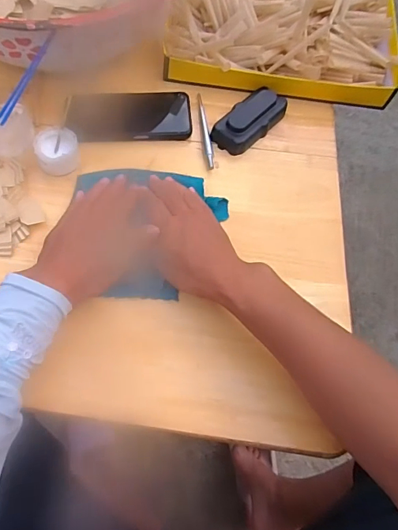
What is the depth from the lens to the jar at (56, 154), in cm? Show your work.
Opposite edges: (56, 127), (56, 176)
Physical size across the view ~ 5.8 cm
Apparent size = 176 - 127 = 49 px
Focal length ~ 390 px
Distance = focal length * physical size / apparent size = 390 * 5.8 / 49 = 46.2 cm
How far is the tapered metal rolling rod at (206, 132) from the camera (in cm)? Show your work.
Opposite edges: (199, 94), (211, 170)
Physical size across the view ~ 9.9 cm
Apparent size = sqrt((211 - 199)**2 + (170 - 94)**2) = 77 px
Distance = focal length * physical size / apparent size = 390 * 9.9 / 77 = 50.1 cm
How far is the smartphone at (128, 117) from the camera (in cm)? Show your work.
Opposite edges: (64, 119), (191, 115)
Physical size across the view ~ 16.9 cm
Apparent size = sqrt((191 - 64)**2 + (119 - 115)**2) = 127 px
Distance = focal length * physical size / apparent size = 390 * 16.9 / 127 = 51.9 cm
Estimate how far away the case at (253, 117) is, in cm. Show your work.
Opposite edges: (219, 149), (278, 94)
Physical size across the view ~ 10.2 cm
Apparent size = sqrt((278 - 219)**2 + (149 - 94)**2) = 81 px
Distance = focal length * physical size / apparent size = 390 * 10.2 / 81 = 49.1 cm
